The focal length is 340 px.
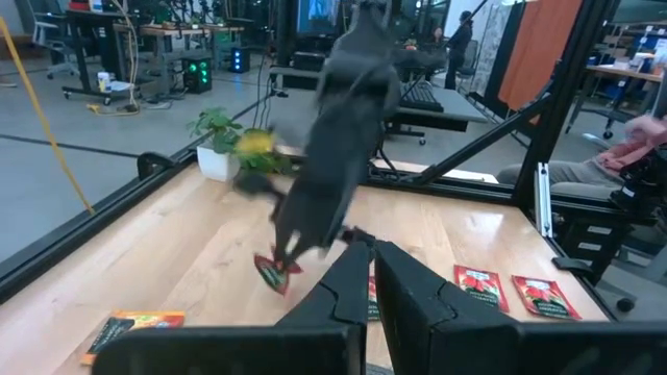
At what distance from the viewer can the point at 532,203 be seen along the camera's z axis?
715mm

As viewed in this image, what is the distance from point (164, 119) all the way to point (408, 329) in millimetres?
4337

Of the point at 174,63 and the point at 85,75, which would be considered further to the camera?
the point at 174,63

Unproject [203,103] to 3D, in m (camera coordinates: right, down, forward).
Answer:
(-1.830, -1.208, 4.638)

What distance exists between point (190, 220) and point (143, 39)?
200.47 inches

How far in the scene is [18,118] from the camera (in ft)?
11.022

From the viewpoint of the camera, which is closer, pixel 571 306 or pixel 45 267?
pixel 45 267

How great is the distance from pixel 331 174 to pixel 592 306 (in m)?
0.436

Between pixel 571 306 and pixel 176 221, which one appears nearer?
pixel 571 306

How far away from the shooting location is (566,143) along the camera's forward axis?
3855mm

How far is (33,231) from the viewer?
1844 millimetres

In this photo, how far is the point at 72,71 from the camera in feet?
15.449

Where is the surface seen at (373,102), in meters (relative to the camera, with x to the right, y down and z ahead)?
(0.038, -0.089, 0.340)

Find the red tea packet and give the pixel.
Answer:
(275,272)

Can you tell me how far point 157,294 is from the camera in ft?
1.316

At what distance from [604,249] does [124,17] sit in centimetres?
487.9

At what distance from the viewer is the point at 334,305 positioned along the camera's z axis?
0.065 m

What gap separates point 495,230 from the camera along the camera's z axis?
24.82 inches
